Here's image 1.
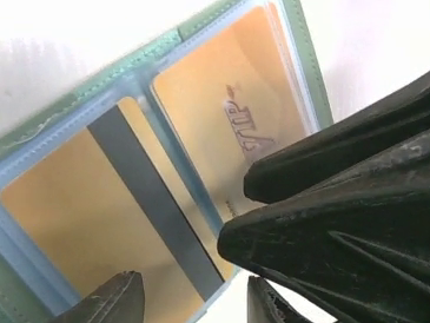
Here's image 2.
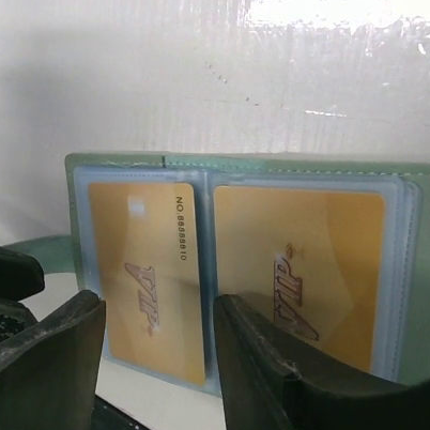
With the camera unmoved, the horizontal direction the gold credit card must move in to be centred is right.
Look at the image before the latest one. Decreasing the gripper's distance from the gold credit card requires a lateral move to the left.
